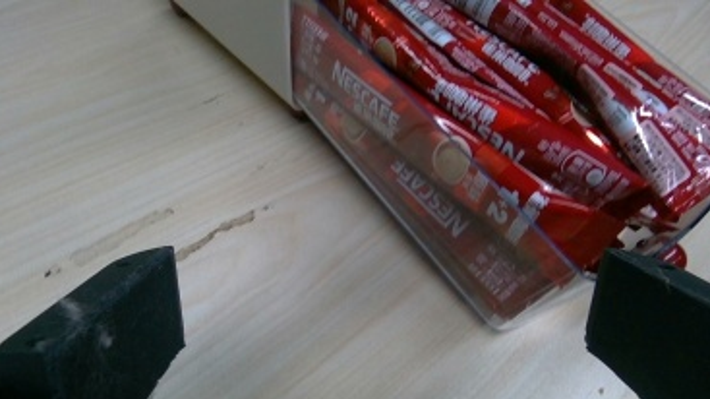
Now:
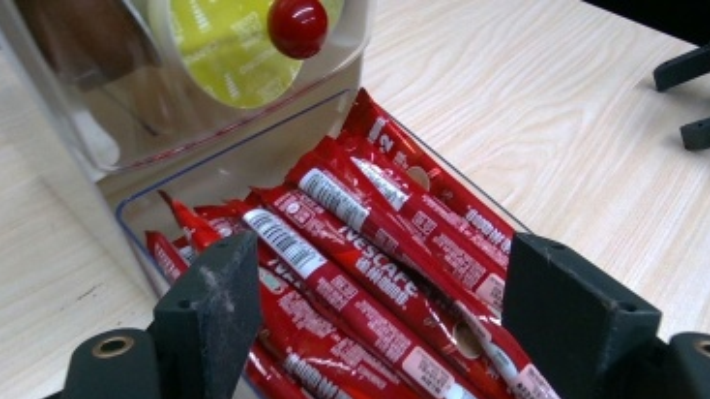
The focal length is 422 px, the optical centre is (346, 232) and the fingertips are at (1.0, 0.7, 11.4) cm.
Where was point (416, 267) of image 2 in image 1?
[543, 42]
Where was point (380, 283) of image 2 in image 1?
[504, 63]
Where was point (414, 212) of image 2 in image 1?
[538, 12]
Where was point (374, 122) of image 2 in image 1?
out of view
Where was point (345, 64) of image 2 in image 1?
out of view
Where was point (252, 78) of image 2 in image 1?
out of view
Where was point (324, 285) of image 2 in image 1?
[458, 53]
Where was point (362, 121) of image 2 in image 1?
out of view
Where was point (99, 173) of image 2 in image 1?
out of view
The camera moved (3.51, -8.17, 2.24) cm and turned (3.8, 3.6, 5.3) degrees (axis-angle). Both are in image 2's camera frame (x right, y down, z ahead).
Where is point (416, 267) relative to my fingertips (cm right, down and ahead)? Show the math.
In image 1: (543, 42)
Lens distortion: small
With the camera's turn undone = (543, 42) rotated by (-3.8, -3.6, -5.3) degrees = (491, 64)
Parallax in y = 64 - 267 = -203 px
Pixels from centre = 64 - 232 = -168 px
Depth = (focal length * move down - pixels from centre * move ahead) / parallax = (422 * (-8.17) - (-168) * 2.24) / (-203) = (-3447.74 - (-376.32)) / (-203) = -3071.42 / (-203) = 15.1 cm
Right of the camera = (x - centre x) * depth / focal length = (416 - 346) * 15.1 / 422 = 2.5 cm
Down from the camera = (y - centre y) * depth / focal length = (267 - 232) * 15.1 / 422 = 1.3 cm
From the fingertips = (right, down, depth) - fingertips = (2.5, 1.3, 15.1) - (1.0, 0.7, 11.4) = (1.5, 0.6, 3.7) cm
Between the fingers? no
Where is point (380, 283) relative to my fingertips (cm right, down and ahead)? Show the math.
In image 1: (504, 63)
Lens distortion: small
With the camera's turn undone = (504, 63) rotated by (-3.8, -3.6, -5.3) degrees = (457, 86)
Parallax in y = 86 - 283 = -197 px
Pixels from centre = 86 - 232 = -146 px
Depth = (focal length * move down - pixels from centre * move ahead) / parallax = (422 * (-8.17) - (-146) * 2.24) / (-197) = (-3447.74 - (-327.04)) / (-197) = -3120.7 / (-197) = 15.8 cm
Right of the camera = (x - centre x) * depth / focal length = (380 - 346) * 15.8 / 422 = 1.3 cm
Down from the camera = (y - centre y) * depth / focal length = (283 - 232) * 15.8 / 422 = 1.9 cm
From the fingertips = (right, down, depth) - fingertips = (1.3, 1.9, 15.8) - (1.0, 0.7, 11.4) = (0.3, 1.2, 4.4) cm
Between the fingers? no
